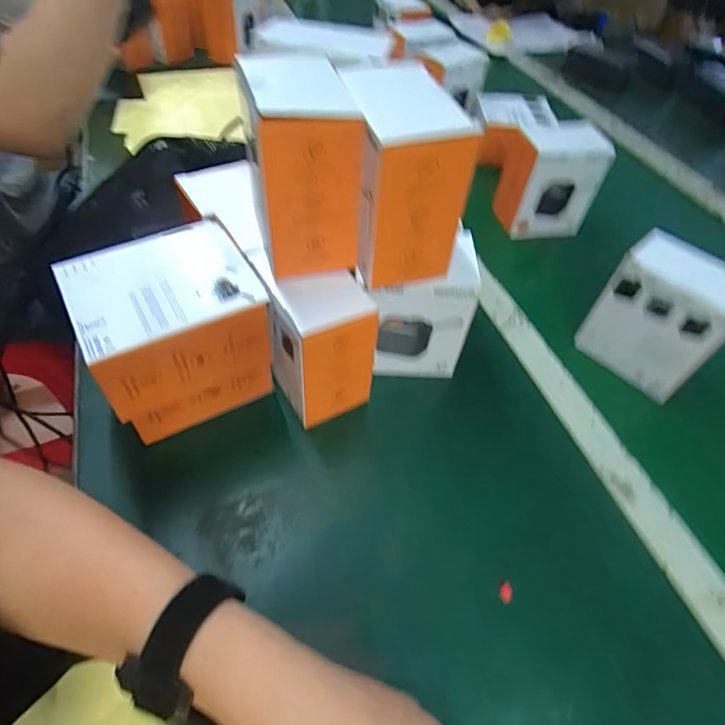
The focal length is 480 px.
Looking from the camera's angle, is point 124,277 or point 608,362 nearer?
point 124,277

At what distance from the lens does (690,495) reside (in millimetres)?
527

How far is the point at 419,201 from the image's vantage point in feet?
1.00

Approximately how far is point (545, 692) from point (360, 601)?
12.6cm

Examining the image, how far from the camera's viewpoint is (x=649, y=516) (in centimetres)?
37.3

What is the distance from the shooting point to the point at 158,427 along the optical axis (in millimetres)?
372

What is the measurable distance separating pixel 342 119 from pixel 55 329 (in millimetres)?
707

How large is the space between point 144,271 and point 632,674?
0.41 metres

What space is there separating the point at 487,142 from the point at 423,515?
1.787 feet

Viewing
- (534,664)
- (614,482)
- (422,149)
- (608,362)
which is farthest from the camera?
(608,362)

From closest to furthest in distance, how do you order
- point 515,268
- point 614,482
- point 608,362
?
point 614,482, point 608,362, point 515,268

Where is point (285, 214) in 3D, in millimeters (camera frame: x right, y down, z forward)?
(-52, -99, 320)

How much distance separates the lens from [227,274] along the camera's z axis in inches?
12.67

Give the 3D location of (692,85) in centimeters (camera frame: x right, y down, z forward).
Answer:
(63.1, -53.0, 91.1)

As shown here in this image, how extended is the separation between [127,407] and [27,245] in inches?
22.74

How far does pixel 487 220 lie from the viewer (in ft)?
2.25

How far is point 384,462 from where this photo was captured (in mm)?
395

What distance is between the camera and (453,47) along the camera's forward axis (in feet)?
2.56

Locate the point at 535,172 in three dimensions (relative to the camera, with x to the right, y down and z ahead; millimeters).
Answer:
(202, -222, 556)

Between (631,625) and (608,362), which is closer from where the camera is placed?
(631,625)

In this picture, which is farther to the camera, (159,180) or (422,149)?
(159,180)

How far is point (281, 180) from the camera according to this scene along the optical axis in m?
0.30

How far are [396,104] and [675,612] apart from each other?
0.42 m
